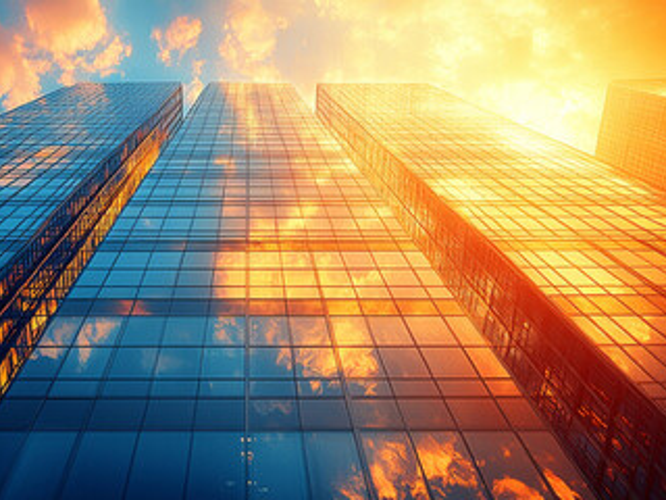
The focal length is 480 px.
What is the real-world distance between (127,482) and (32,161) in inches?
2139

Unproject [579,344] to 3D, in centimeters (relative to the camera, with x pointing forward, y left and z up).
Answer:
(1926, -855, -343)

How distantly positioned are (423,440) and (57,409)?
13.3 meters

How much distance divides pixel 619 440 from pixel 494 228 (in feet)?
101

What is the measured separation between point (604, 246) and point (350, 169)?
2288cm

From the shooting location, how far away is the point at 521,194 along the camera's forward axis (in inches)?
2108

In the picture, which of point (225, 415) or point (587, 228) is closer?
point (225, 415)

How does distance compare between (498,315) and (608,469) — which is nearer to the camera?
(608,469)

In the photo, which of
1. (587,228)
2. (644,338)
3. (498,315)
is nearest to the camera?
(498,315)

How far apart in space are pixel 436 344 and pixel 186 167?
3502 cm

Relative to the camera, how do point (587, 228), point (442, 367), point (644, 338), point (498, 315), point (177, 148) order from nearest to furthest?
1. point (442, 367)
2. point (498, 315)
3. point (644, 338)
4. point (587, 228)
5. point (177, 148)

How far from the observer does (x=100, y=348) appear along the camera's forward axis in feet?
65.3

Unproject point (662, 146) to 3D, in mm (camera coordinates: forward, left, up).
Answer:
(89064, -51898, 16832)

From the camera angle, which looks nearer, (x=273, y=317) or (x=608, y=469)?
(x=608, y=469)

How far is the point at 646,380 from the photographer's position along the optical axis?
31.1m

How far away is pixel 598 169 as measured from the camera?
62239mm

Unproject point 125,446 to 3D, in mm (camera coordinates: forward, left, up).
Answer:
(15431, 7191, -6697)

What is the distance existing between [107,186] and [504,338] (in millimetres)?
36485

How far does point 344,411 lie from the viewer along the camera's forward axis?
18.0 meters

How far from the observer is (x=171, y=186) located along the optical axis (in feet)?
139

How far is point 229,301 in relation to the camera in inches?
965

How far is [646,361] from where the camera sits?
32.5 m

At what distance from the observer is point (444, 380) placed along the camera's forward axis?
20371 millimetres
